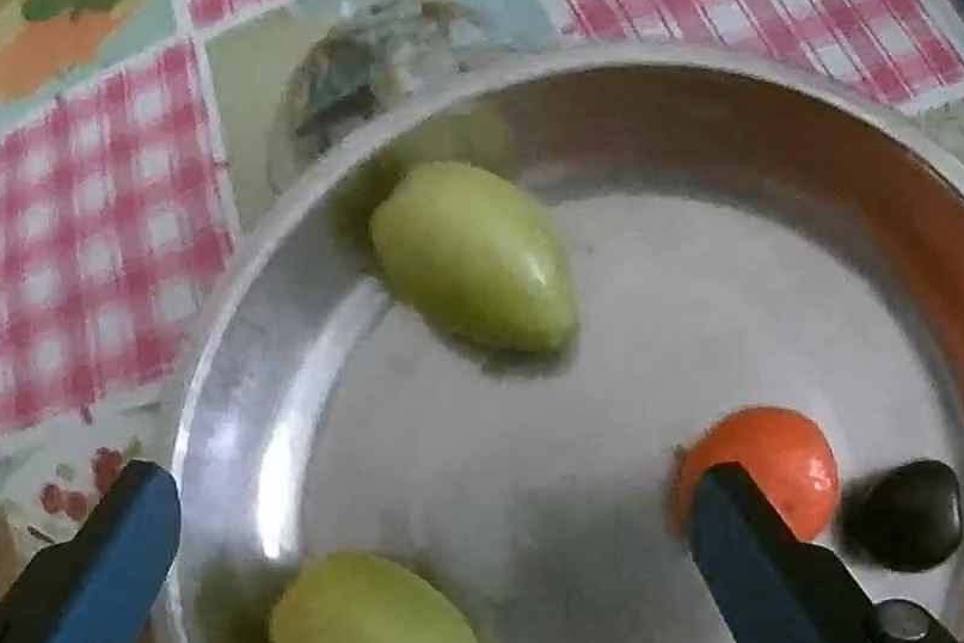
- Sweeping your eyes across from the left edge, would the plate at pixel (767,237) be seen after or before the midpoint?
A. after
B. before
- A
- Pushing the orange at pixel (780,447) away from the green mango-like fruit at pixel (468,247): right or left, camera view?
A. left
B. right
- B
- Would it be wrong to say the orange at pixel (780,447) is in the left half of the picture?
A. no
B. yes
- B
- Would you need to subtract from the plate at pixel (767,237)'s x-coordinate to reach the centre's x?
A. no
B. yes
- B
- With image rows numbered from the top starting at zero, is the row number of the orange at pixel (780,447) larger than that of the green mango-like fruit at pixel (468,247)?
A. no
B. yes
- B
